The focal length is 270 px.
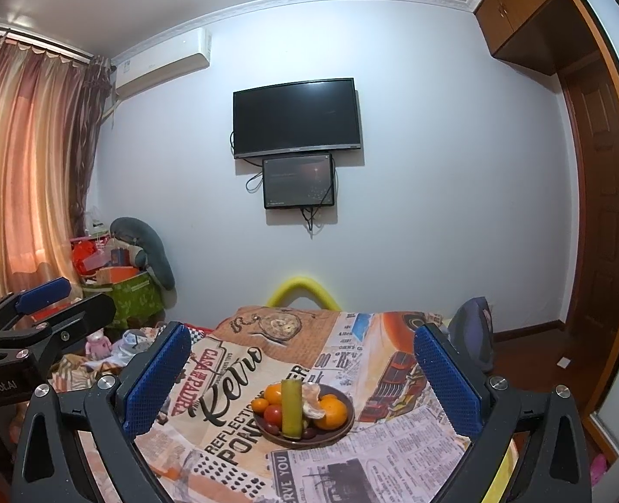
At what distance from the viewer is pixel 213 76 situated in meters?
1.441

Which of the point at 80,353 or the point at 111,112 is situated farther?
the point at 111,112

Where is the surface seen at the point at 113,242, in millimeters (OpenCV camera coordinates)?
(-1360, -62, 1498)

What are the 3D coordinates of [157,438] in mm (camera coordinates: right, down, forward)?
(-265, 332, 331)

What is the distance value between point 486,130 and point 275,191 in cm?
139.8

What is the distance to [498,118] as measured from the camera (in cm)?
126.8

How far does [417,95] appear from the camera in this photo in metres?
1.326

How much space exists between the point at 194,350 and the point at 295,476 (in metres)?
0.440

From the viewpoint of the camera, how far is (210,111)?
148.6 cm

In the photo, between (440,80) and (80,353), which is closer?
(80,353)

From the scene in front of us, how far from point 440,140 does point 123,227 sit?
82.94 inches

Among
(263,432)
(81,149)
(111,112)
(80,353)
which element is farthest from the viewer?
(111,112)

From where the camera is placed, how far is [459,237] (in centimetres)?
143.7

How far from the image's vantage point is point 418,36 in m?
1.233

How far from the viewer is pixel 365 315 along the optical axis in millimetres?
817

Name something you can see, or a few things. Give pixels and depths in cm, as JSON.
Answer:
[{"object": "newspaper-print cloth", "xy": [395, 454], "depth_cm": 33.1}, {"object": "dark brown plate", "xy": [343, 430], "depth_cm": 38.9}, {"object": "green-yellow stick", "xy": [291, 407], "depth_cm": 38.6}]

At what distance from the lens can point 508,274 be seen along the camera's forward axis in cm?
143.0

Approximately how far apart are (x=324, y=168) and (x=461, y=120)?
935 mm
